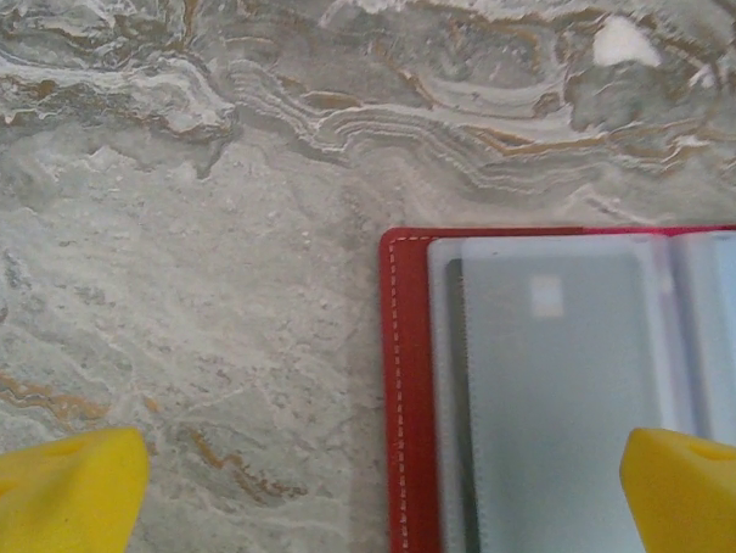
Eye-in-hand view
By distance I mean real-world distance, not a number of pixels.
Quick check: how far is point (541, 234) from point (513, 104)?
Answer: Approx. 4.1 centimeters.
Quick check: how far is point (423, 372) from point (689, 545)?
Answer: Approx. 6.7 centimeters.
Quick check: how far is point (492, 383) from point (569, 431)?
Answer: Approx. 2.5 centimeters.
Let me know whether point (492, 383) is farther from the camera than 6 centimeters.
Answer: Yes.
